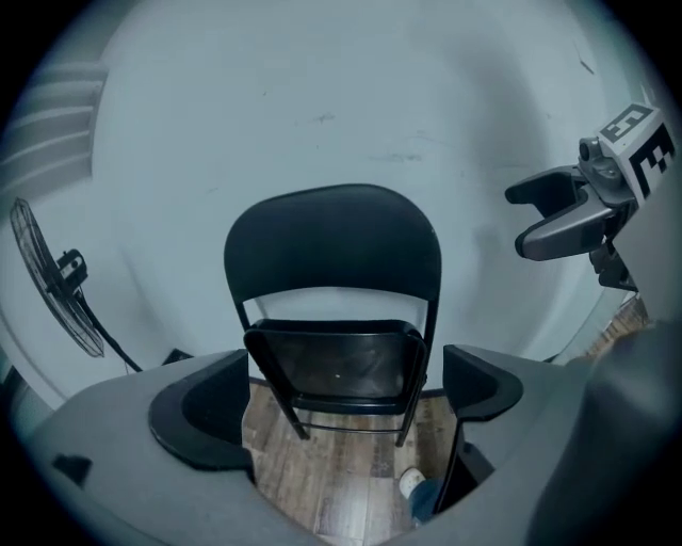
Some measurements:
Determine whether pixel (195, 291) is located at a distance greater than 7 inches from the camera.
Yes.
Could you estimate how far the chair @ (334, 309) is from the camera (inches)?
16.2 inches.
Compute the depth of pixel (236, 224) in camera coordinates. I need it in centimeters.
28.3 centimeters.
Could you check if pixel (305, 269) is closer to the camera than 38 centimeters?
Yes.
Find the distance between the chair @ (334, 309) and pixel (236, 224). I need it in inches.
11.8 inches.
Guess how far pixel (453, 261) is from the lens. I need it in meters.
0.310 meters.
